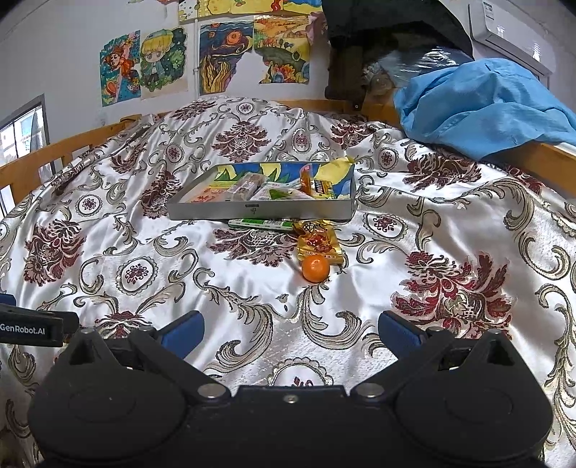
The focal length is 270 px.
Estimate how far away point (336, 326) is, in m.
0.253
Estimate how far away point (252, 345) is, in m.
0.237
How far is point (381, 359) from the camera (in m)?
0.212
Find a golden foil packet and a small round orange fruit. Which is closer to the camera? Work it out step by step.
Golden foil packet: pixel (317, 242), depth ≈ 38.0 cm
Small round orange fruit: pixel (315, 268), depth ≈ 32.2 cm
Depths: 32.2 < 38.0
Answer: small round orange fruit
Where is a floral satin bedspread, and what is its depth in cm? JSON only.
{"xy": [223, 288], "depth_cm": 31.5}
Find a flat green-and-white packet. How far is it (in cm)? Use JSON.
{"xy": [264, 223], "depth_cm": 44.6}
